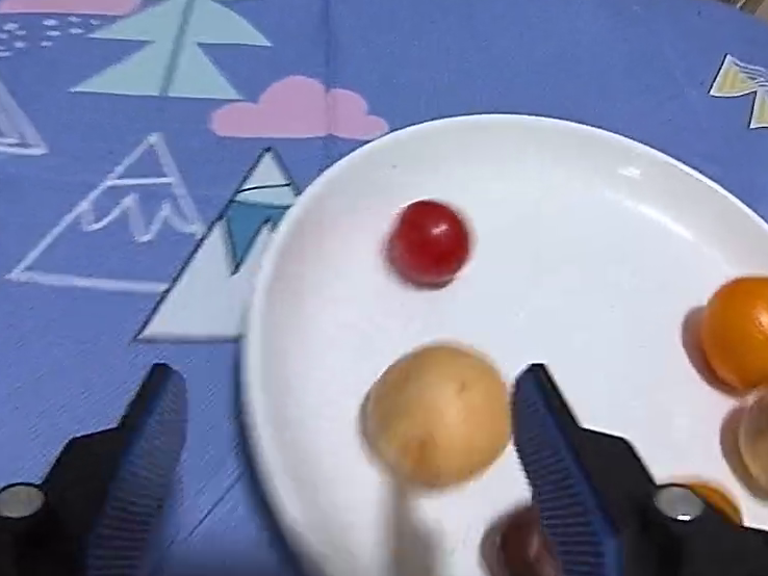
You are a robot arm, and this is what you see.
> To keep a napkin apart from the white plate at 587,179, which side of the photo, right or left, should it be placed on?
left
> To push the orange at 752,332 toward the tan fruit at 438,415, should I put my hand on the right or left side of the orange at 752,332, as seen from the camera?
right
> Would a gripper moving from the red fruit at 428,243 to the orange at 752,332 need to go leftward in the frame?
no
